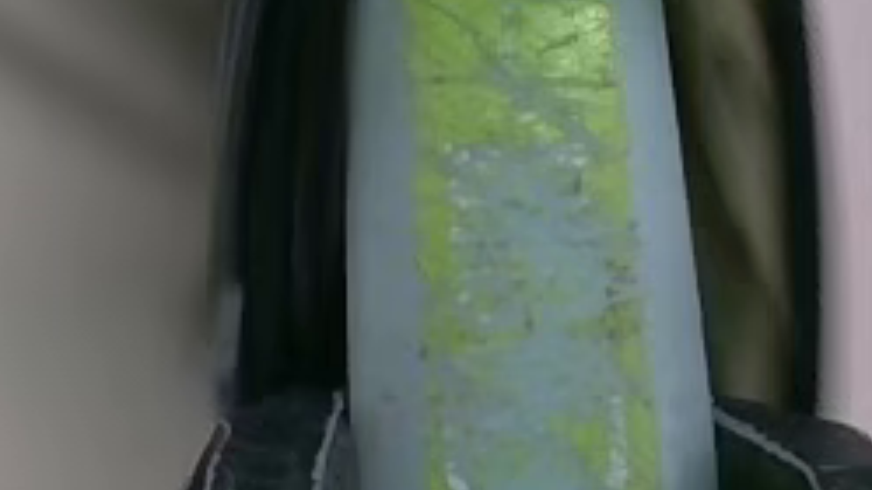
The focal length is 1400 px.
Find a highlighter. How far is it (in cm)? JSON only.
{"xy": [516, 355], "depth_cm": 9.7}
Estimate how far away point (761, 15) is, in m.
0.110
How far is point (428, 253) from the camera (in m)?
0.099
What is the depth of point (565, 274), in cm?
9.9
